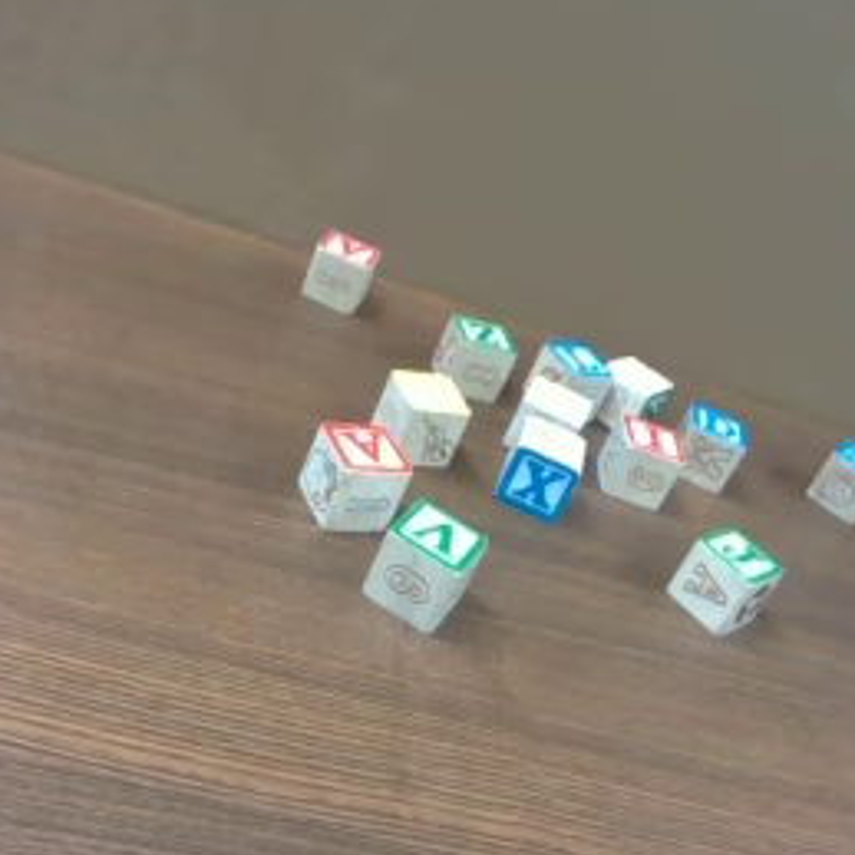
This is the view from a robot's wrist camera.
The green-faced cube at pixel (724, 579) is approximately 3.6 cm in width.
To grasp the red-faced cube at pixel (645, 447), the gripper must open about 3.8 cm.
The direct distance between the green-faced cube at pixel (724, 579) and the red-faced cube at pixel (645, 447) works out to 8.1 cm.
